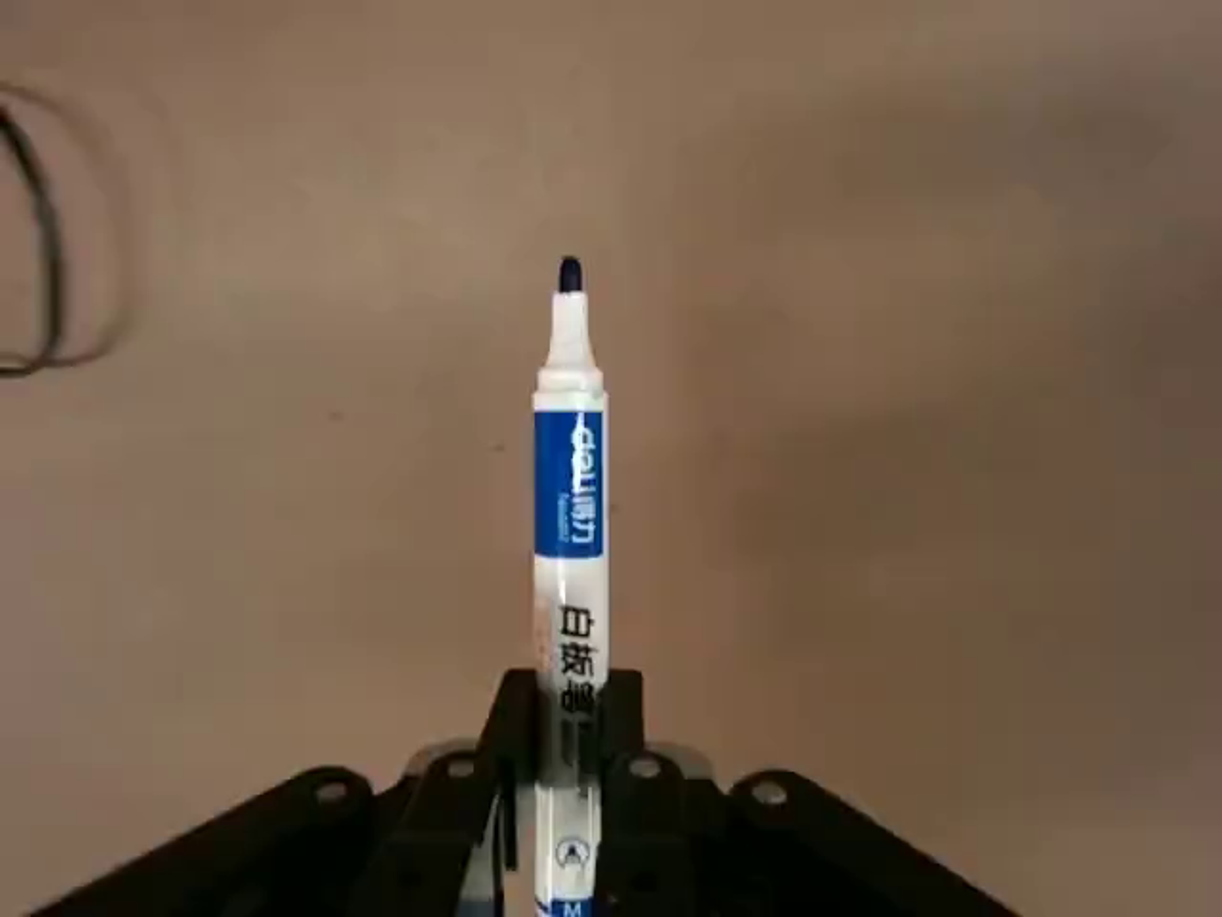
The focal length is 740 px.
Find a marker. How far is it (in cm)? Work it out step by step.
Pixel: (569, 400)
Edges: (536, 587), (608, 587)
Apparent span = 608 - 536 = 72 px
Real span: about 1.4 cm
Depth = focal length * real span / apparent span = 740 * 1.4 / 72 = 14.4 cm
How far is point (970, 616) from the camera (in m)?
0.24
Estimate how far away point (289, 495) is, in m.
0.26
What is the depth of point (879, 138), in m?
0.20
